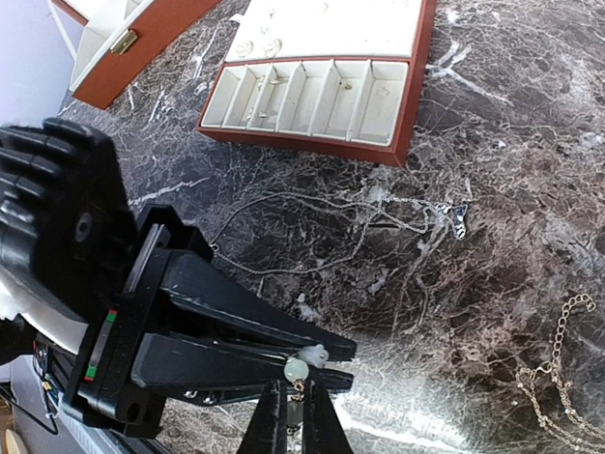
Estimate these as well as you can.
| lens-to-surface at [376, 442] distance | 0.159 m |
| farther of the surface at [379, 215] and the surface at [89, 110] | the surface at [89, 110] |
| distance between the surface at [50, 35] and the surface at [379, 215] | 0.797 m |
